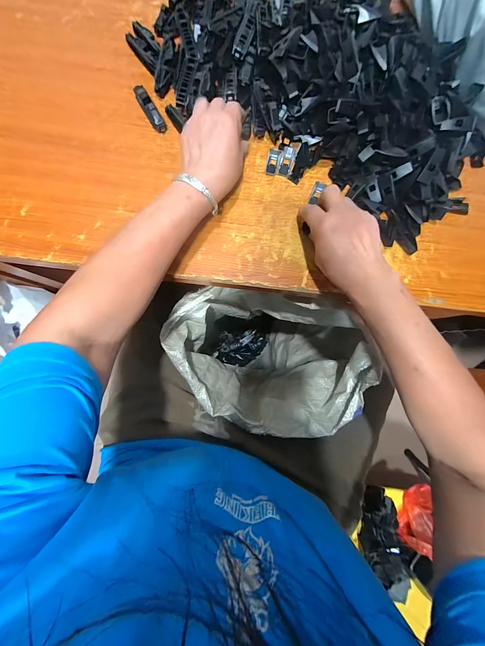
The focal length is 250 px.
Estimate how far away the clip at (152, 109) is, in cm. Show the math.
Edge pixels: (135, 86), (164, 133)
Physical size ≈ 8.2 cm
Size in pixels = sqrt((164 - 135)^2 + (133 - 86)^2) = 55 px
Depth = focal length * physical size / size in pixels = 250 * 8.2 / 55 = 37.3 cm
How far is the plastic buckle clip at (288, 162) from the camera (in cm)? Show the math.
Edge pixels: (290, 147), (284, 177)
Physical size ≈ 4.6 cm
Size in pixels = sqrt((290 - 284)^2 + (177 - 147)^2) = 31 px
Depth = focal length * physical size / size in pixels = 250 * 4.6 / 31 = 37.1 cm
